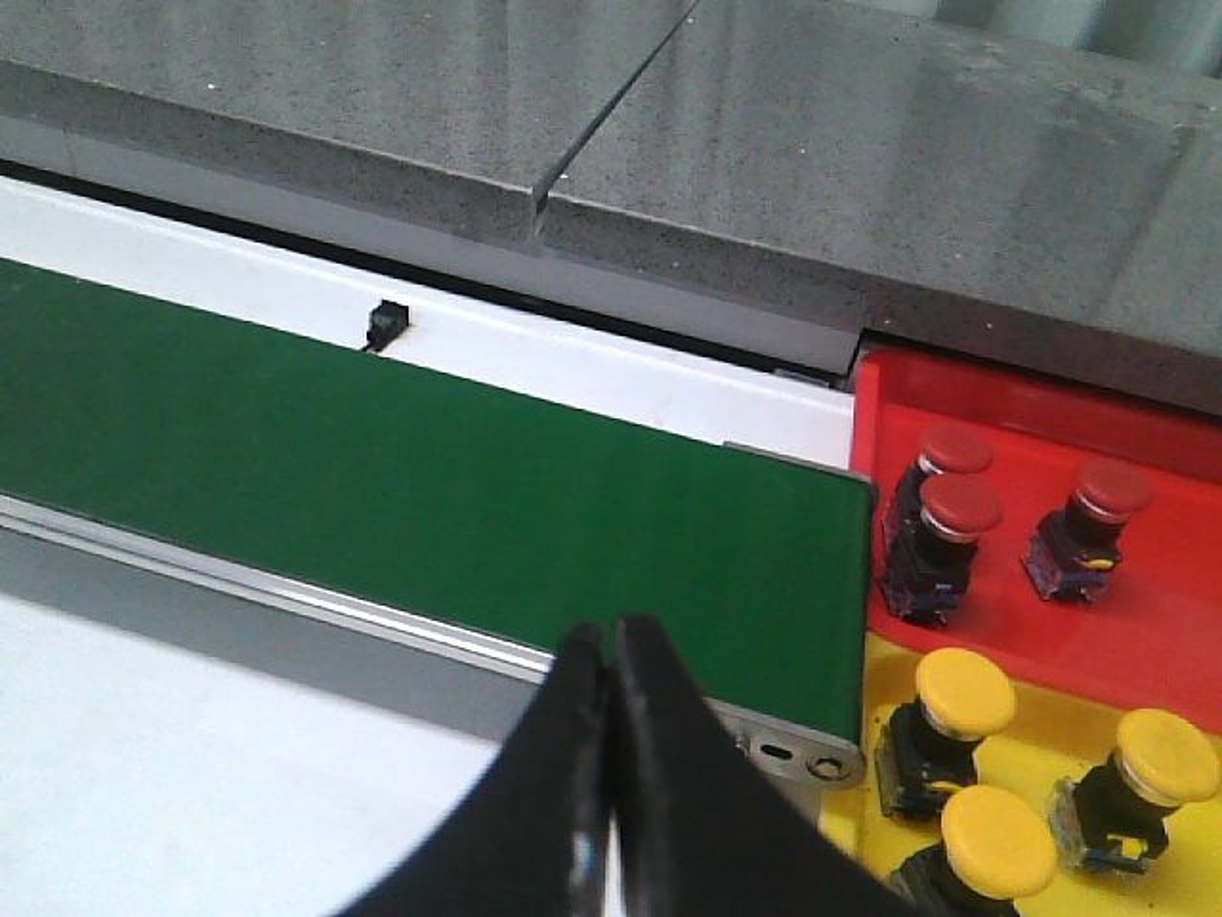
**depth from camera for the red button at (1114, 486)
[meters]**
Approximately 0.466 meters.

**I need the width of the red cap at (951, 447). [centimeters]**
Something like 3.5 centimeters.

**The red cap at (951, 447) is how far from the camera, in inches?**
Looks like 18.7 inches.

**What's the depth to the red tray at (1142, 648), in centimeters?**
Estimated at 48.5 centimeters.

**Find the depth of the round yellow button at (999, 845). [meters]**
The round yellow button at (999, 845) sits about 0.316 meters away.

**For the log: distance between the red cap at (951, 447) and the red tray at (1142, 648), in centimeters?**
About 14.4 centimeters, straight-line.

